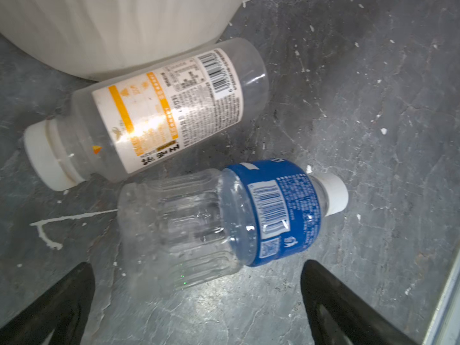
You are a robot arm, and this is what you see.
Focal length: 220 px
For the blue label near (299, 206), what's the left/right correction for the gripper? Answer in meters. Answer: Right 0.061 m.
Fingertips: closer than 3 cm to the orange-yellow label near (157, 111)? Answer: No.
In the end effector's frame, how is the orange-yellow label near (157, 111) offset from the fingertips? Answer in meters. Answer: Left 0.022 m; up 0.054 m; forward 0.056 m.
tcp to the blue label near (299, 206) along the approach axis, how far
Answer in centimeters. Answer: 4.0 cm.
